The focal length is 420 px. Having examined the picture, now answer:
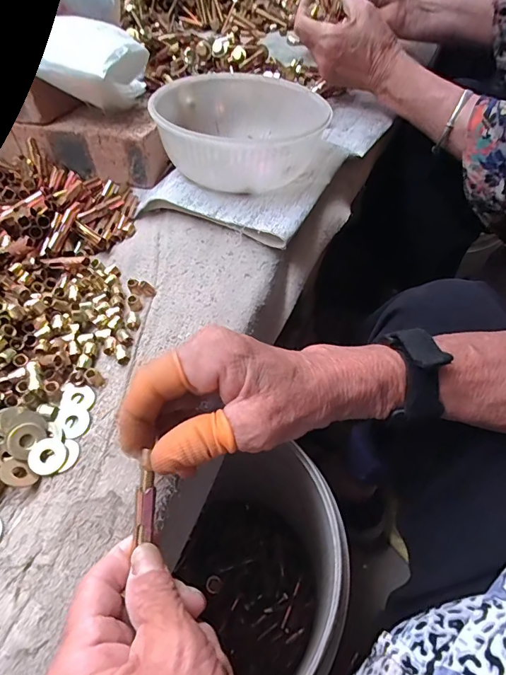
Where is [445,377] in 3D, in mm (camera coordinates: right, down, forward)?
(119, 25, 259)

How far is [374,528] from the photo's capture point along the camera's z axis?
660mm

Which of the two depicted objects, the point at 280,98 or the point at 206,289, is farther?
the point at 280,98

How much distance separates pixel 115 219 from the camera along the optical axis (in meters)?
0.394

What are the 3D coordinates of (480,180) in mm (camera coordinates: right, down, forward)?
(247, -171, 454)

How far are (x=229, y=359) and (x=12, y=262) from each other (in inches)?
9.62

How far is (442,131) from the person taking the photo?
1.537ft

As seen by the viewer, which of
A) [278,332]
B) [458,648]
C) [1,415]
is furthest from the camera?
[278,332]

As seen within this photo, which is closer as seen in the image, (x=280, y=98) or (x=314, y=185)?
(x=314, y=185)

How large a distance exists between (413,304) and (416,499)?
15.9 centimetres

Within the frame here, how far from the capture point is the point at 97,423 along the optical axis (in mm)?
273

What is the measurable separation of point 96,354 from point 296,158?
0.227 metres

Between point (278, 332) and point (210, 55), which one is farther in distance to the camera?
point (210, 55)

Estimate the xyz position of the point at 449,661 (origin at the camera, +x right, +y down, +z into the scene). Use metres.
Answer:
(0.108, 0.177, 0.228)

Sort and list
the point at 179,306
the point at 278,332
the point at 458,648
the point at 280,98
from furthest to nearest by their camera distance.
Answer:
the point at 280,98 > the point at 278,332 > the point at 179,306 > the point at 458,648

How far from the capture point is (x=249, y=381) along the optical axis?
0.681 ft

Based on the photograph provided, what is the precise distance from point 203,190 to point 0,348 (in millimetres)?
211

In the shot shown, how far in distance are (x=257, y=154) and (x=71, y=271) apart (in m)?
0.182

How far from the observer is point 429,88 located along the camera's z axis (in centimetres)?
45.8

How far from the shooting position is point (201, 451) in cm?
20.6

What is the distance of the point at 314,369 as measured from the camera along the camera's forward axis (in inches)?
9.20

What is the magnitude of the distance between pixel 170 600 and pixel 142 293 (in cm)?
22.2

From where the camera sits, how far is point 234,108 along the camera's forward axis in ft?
1.466
